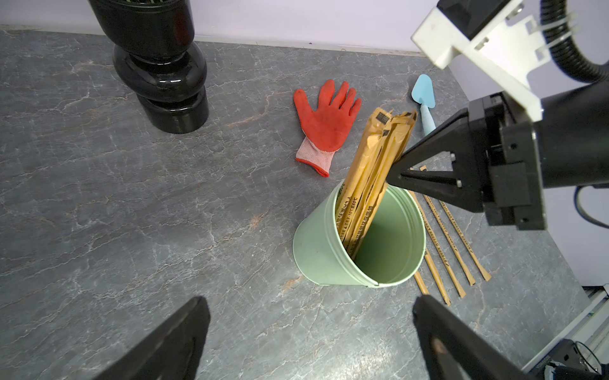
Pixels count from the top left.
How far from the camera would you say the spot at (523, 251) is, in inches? 18.6in
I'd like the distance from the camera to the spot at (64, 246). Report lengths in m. 0.252m
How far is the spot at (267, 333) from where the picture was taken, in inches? 11.0in
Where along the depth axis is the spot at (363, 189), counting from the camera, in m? 0.198m
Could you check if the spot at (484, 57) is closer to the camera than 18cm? Yes
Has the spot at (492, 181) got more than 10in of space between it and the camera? No
